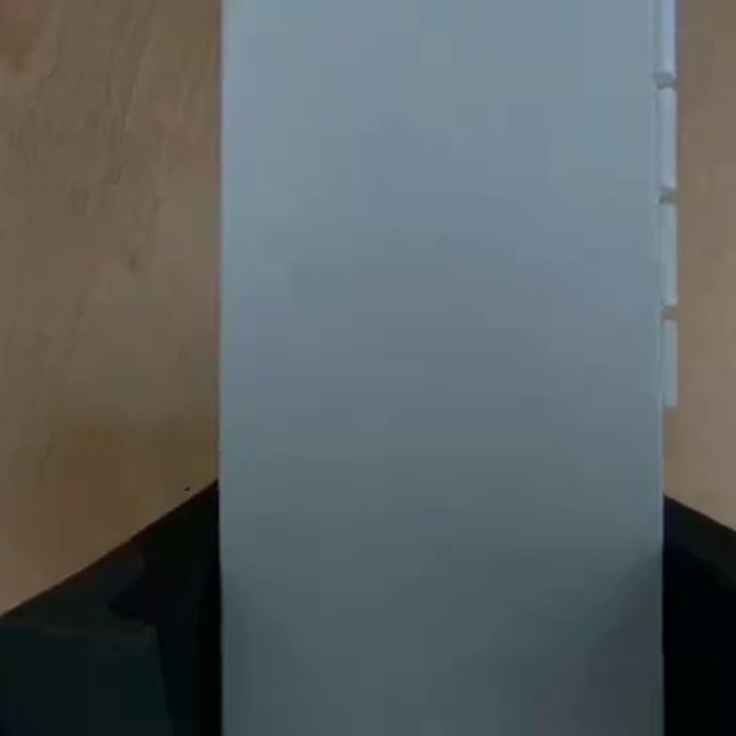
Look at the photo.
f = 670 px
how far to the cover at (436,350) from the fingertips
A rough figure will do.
4 cm
